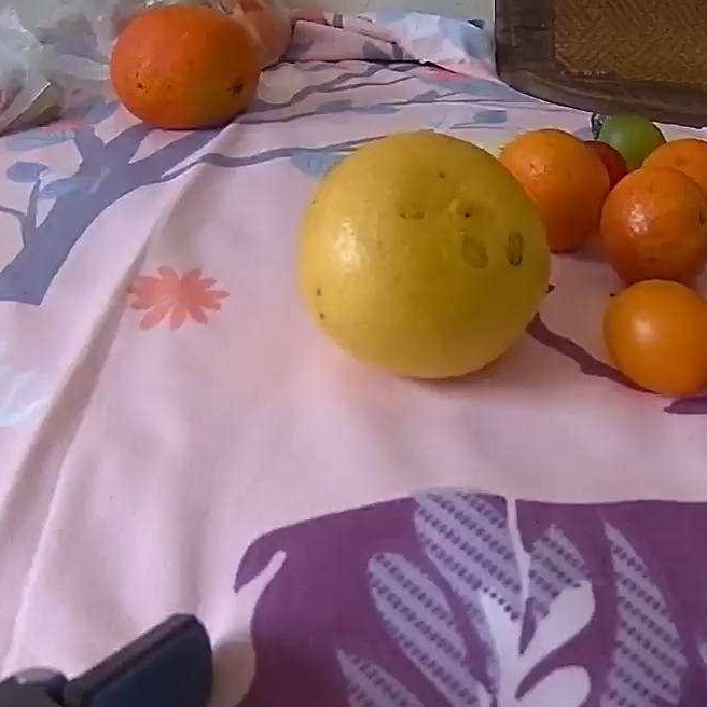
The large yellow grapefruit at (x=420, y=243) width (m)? 0.061
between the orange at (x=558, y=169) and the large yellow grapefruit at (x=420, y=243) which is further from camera orange
